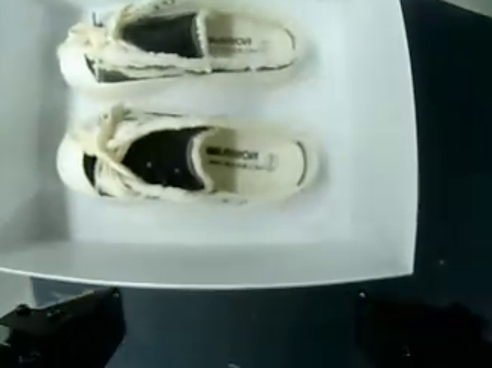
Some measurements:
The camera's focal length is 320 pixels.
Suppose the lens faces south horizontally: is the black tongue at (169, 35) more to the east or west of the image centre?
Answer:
East.
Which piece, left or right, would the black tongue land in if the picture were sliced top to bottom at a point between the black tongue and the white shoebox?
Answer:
Left.
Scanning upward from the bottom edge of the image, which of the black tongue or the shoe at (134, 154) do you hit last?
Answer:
The black tongue.
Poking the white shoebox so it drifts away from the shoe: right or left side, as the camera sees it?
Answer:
Left.
